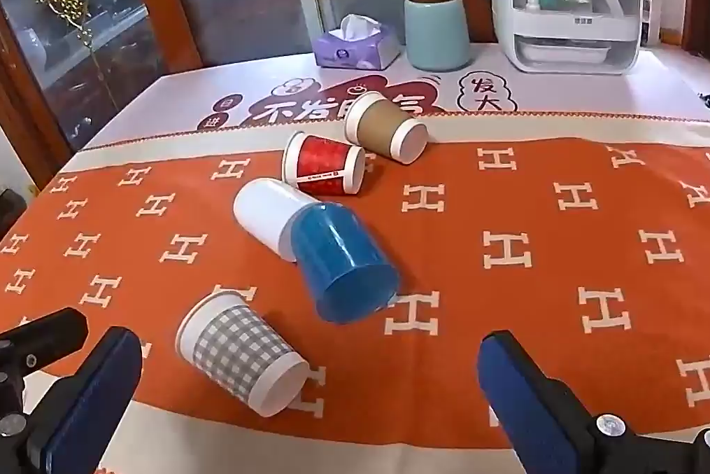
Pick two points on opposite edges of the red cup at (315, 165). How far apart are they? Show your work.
True span ≈ 9.1 cm
Endpoints: (283, 157), (363, 177)
Span in the image = √((363 - 283)² + (177 - 157)²) = 82 px
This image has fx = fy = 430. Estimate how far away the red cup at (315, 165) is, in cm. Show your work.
Distance from the camera = focal length · true span / span in the image = 430 · 9.1 / 82 = 47.7 cm
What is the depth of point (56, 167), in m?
1.381
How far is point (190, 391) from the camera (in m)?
0.347
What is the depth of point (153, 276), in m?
0.465
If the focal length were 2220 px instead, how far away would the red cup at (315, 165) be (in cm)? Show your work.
Distance from the camera = focal length · true span / span in the image = 2220 · 9.1 / 82 = 246.4 cm
